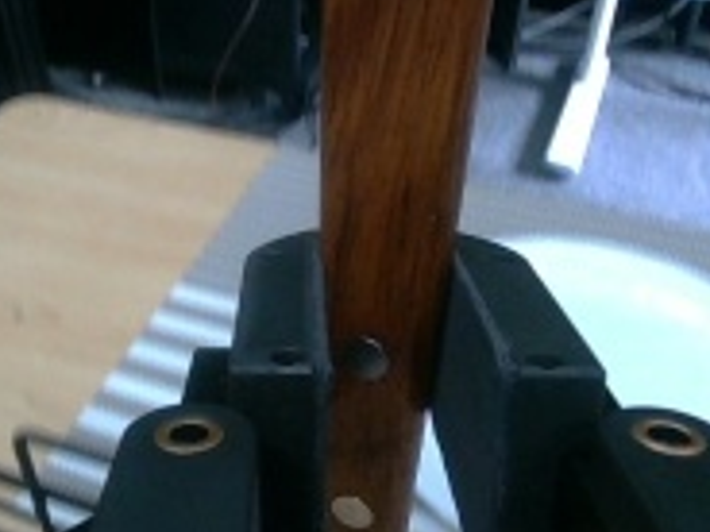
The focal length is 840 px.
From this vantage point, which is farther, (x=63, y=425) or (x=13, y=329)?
(x=13, y=329)

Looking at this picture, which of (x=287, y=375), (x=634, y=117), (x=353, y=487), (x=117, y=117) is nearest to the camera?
(x=287, y=375)

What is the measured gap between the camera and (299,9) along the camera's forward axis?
5.298 ft

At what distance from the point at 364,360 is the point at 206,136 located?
0.49 m

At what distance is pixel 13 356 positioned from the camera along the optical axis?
1.320 feet

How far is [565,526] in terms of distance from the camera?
78 millimetres

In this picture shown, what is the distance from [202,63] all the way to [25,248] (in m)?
1.26

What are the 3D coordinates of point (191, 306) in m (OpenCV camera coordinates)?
(-0.086, 0.021, 0.434)

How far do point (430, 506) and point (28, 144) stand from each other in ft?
1.23

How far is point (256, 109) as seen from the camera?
1.78 meters

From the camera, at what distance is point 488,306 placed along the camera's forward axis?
0.278 feet

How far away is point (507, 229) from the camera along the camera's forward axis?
19.52 inches

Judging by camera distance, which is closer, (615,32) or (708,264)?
(708,264)

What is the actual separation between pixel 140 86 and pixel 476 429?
1.65 m

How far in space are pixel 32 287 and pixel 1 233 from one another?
0.06m

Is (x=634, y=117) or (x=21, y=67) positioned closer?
(x=21, y=67)

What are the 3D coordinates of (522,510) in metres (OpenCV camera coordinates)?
(0.015, 0.023, 0.078)

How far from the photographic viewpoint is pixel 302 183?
0.53 meters

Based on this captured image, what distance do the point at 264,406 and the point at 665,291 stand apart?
398 millimetres

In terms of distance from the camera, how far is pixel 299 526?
0.252 feet

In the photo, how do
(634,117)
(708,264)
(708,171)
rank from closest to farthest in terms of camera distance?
(708,264) → (708,171) → (634,117)

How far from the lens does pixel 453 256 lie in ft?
0.30

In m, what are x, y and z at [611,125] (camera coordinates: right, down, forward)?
(0.534, -0.295, 1.800)
